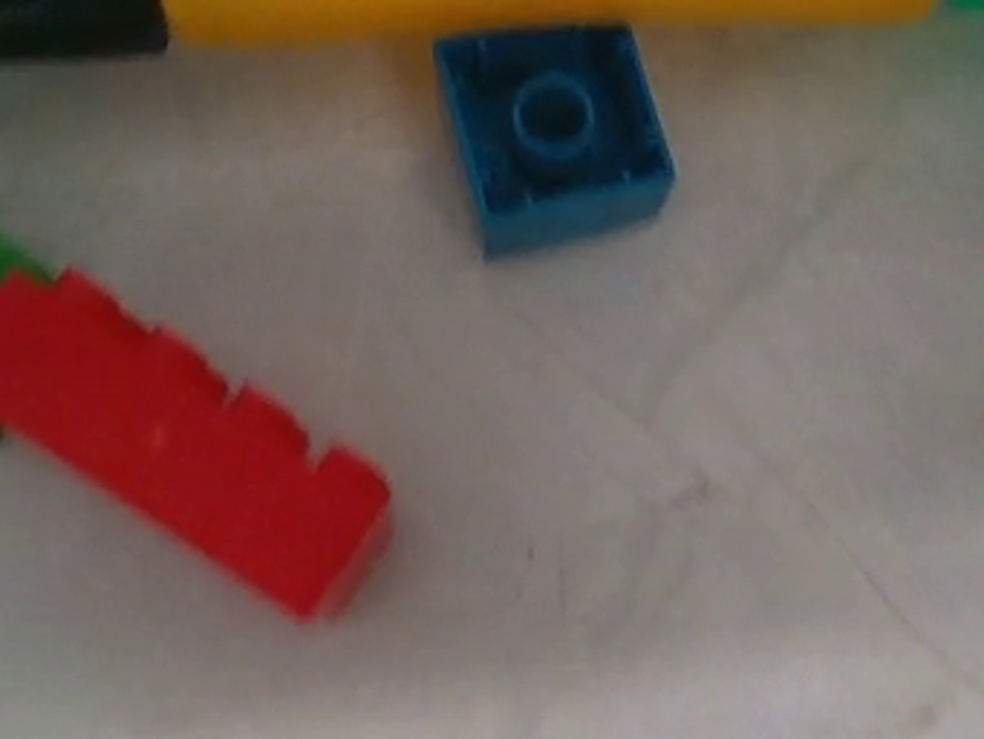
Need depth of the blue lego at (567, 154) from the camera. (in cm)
18.0 cm
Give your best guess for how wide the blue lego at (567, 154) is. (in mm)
33 mm
